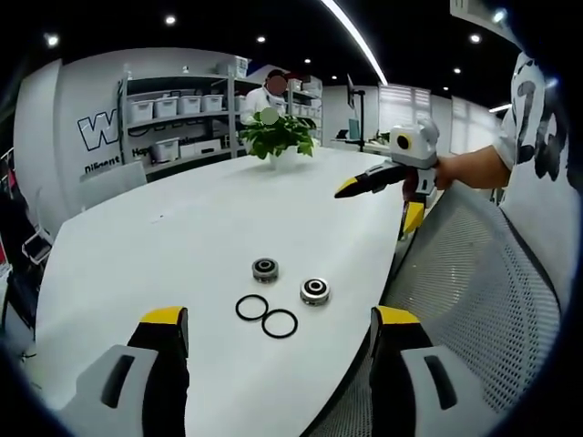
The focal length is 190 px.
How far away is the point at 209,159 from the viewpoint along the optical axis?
2.665 meters

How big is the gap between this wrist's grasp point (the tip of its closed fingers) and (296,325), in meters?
0.126

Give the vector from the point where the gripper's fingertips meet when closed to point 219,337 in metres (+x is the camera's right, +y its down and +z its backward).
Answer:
(-0.087, 0.084, -0.083)

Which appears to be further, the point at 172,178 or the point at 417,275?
the point at 172,178

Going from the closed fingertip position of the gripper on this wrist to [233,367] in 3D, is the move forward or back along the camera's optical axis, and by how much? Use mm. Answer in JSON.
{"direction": "forward", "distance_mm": 49}

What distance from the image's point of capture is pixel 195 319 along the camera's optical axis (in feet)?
0.716

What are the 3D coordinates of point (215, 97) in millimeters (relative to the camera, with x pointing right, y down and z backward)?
(-918, -1587, -1965)

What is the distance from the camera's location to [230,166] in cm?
110.5

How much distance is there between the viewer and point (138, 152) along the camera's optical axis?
185.6cm

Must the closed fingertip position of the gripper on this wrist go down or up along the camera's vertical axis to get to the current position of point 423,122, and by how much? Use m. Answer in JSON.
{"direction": "up", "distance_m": 0.213}

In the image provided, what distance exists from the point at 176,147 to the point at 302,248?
7.746 ft

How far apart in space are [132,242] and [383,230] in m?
0.627

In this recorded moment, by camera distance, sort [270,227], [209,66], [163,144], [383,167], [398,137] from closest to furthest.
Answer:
[398,137] → [383,167] → [270,227] → [163,144] → [209,66]

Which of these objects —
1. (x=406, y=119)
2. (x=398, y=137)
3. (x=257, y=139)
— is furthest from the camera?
(x=406, y=119)

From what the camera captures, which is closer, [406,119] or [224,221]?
[224,221]

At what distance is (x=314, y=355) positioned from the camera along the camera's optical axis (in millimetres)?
182

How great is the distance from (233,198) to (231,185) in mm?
151

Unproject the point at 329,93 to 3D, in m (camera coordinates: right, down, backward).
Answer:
(1.277, -3.941, -4.844)

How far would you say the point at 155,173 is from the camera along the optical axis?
6.838 ft

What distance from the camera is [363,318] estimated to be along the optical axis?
223mm

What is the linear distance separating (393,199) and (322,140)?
532.8 centimetres

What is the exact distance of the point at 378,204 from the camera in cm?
56.6

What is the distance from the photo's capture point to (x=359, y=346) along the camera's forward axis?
0.186m

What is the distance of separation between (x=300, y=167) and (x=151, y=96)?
2.469 metres

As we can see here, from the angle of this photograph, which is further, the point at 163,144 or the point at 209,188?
the point at 163,144

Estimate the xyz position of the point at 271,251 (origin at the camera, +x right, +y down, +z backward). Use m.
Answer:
(-0.029, 0.055, -0.359)

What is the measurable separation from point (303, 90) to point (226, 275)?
4.523 meters
